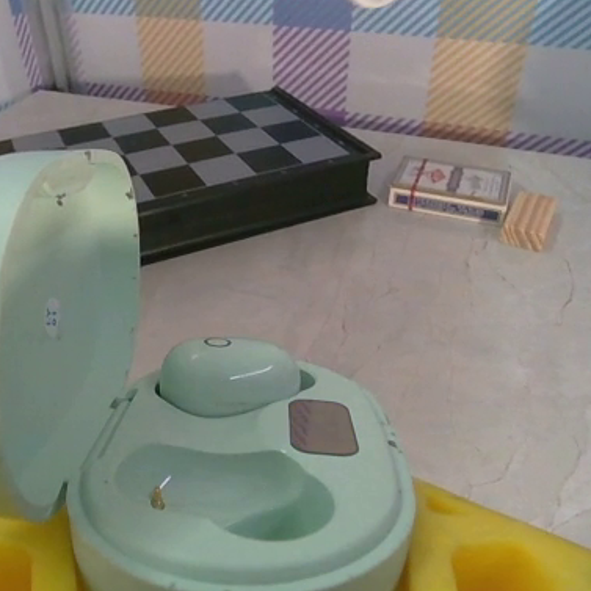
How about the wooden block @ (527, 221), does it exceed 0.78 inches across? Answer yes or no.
Yes

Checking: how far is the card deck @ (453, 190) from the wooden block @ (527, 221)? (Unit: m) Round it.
Around 0.06 metres

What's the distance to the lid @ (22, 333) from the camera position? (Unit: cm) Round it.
Around 7 centimetres

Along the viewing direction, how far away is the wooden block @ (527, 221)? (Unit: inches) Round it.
Around 18 inches

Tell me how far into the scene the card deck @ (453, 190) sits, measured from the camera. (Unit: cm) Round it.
Around 48 centimetres

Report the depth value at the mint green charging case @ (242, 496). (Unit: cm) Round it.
Around 7 centimetres

